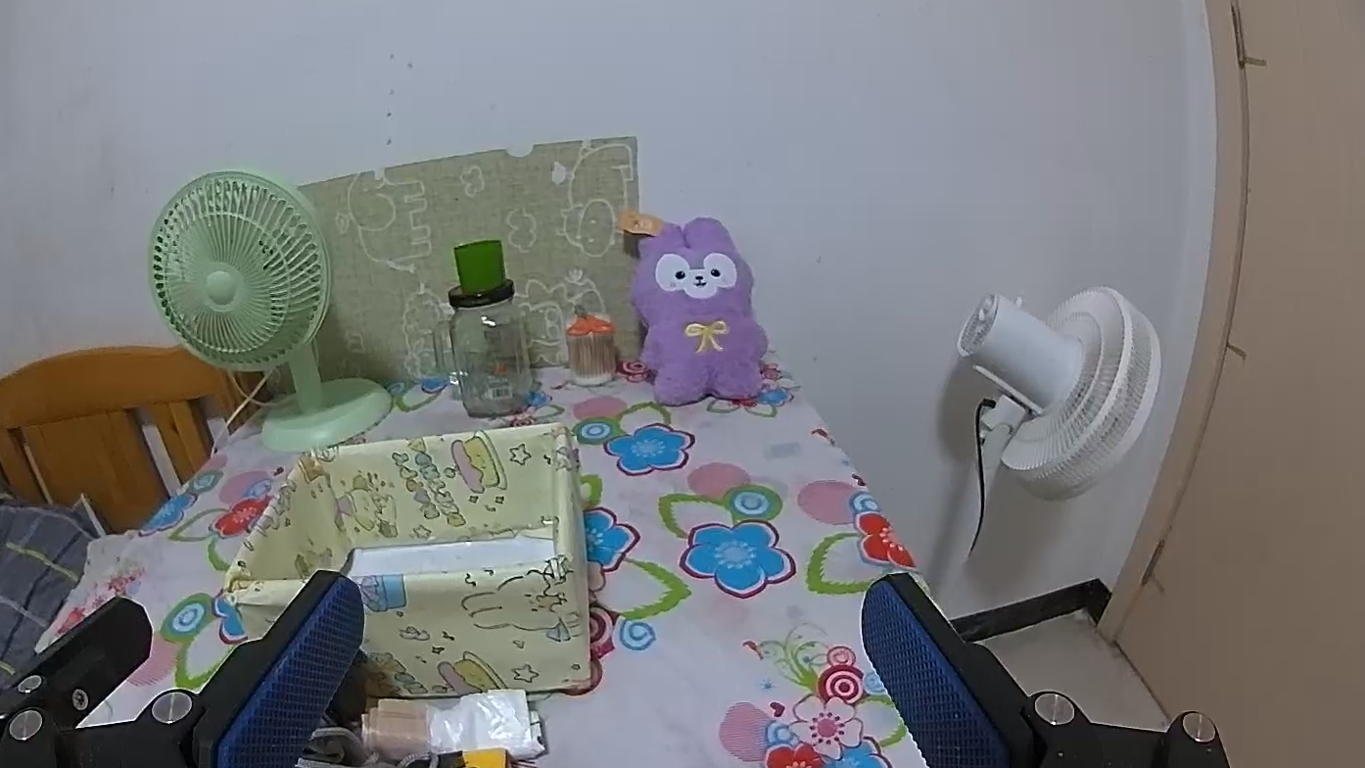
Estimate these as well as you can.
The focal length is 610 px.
Q1. Is the fabric box at (455,532) to the left or right of the green fan at (237,254) in the image?
A1. right

Q2. As the frame is displayed, does the white floor fan at (1081,373) sit down or up from the green fan at (237,254)?
A2. down

Q3. hey, quick one: if someone slid the fabric box at (455,532) over to the purple plush bunny, would it be getting closer to the camera or farther from it?
A3. farther

Q4. Judging by the image, which way, down or up, should the fabric box at (455,532) go to reach the green fan at (237,254)?
A4. up

Q5. Ignoring left and right, is the purple plush bunny up or down from the fabric box at (455,532) in the picture?
A5. up

Q6. quick one: does the white floor fan at (1081,373) move right or left to get to the fabric box at (455,532)?
A6. left

